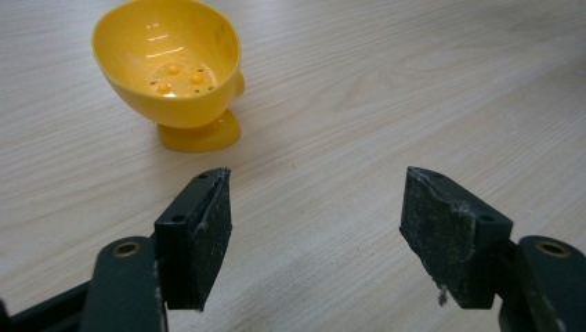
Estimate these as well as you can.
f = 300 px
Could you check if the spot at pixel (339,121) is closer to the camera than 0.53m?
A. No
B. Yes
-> B
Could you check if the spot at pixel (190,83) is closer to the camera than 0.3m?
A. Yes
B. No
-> A
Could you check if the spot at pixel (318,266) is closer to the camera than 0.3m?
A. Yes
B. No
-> A
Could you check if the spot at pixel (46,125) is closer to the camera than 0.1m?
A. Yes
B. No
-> B
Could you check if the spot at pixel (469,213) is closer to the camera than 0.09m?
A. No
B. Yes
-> B
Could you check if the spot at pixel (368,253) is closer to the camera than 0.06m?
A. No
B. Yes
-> A
